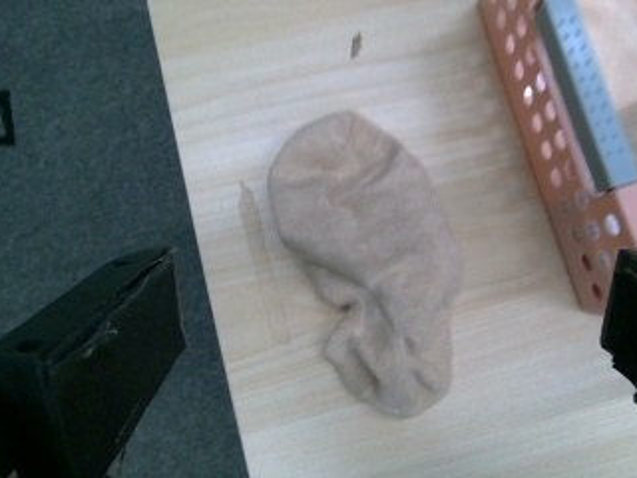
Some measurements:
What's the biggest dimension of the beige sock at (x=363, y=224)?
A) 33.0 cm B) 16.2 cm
B

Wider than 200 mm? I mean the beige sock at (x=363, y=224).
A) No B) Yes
A

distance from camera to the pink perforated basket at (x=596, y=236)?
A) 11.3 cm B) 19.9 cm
B

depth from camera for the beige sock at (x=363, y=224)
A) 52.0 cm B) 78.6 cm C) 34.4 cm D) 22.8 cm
D

